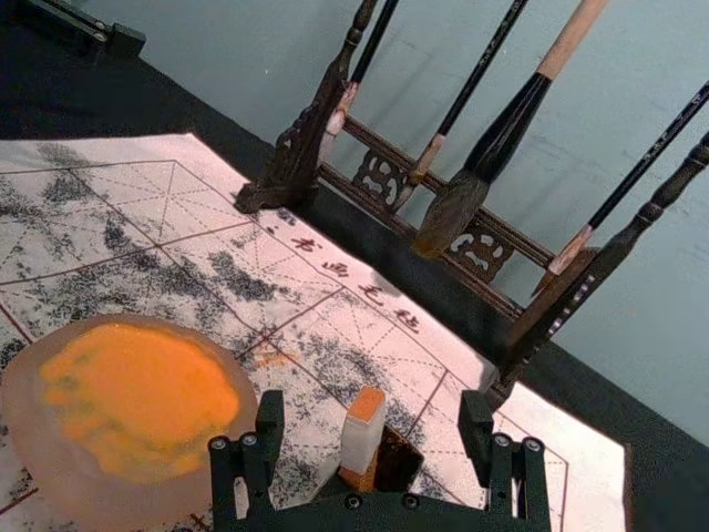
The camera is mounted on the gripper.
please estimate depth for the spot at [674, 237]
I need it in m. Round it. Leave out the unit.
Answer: 0.38
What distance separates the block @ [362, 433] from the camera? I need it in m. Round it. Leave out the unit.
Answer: 0.15
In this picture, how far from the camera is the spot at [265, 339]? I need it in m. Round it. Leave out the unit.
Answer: 0.26
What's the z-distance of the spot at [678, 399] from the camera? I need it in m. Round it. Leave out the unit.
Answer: 0.41
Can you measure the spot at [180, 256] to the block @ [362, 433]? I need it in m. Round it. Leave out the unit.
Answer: 0.20
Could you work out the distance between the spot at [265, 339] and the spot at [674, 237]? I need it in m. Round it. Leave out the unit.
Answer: 0.36
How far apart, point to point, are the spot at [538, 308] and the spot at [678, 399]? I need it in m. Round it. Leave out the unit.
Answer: 0.23
